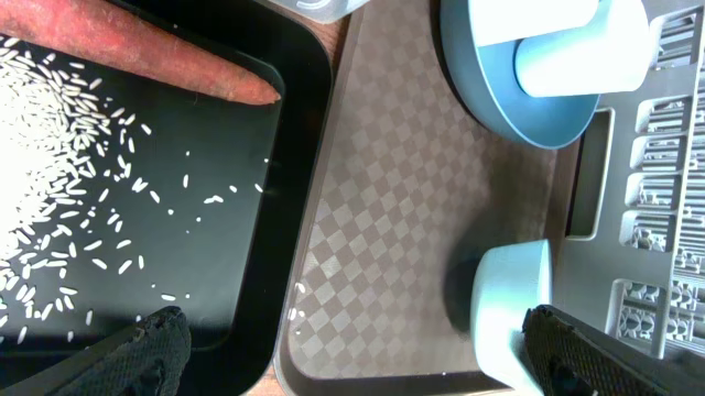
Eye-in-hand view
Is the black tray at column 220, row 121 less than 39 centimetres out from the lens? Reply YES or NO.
YES
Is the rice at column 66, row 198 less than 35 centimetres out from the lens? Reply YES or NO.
YES
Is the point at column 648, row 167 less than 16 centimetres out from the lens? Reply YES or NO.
NO
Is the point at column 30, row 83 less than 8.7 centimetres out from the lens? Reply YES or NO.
NO
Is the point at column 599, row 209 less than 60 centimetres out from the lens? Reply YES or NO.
YES
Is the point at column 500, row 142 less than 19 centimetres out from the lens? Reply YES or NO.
NO
